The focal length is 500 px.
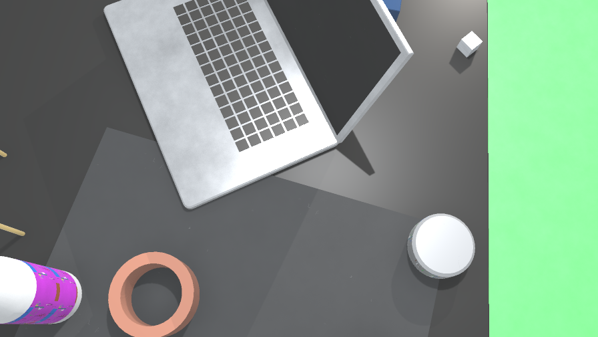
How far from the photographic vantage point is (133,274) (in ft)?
2.12

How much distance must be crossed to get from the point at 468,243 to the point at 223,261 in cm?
33.2

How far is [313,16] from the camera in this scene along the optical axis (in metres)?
0.68

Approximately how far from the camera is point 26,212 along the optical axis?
0.70 metres

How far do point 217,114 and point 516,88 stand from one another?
45.83 inches

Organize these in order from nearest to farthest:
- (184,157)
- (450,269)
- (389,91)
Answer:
(450,269) < (184,157) < (389,91)

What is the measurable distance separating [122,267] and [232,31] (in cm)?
38.5

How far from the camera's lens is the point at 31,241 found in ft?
2.25

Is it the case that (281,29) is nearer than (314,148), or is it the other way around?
(314,148)

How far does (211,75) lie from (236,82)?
0.04 meters

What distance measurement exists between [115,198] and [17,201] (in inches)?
5.41

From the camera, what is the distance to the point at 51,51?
77.3cm

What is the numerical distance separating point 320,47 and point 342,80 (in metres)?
0.06

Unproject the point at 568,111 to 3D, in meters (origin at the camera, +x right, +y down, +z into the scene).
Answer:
(0.832, -0.176, 1.549)

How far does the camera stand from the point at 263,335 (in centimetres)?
65.9

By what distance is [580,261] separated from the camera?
1.41m

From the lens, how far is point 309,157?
73.0 cm

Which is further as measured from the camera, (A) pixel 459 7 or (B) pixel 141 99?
(A) pixel 459 7

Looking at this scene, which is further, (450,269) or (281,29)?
(281,29)

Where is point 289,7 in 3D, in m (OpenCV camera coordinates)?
(-0.014, -0.234, 0.731)

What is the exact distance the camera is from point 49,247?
68.6cm

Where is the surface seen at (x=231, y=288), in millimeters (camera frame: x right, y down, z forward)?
(-91, 161, 675)

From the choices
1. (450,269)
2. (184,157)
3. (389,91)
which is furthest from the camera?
(389,91)
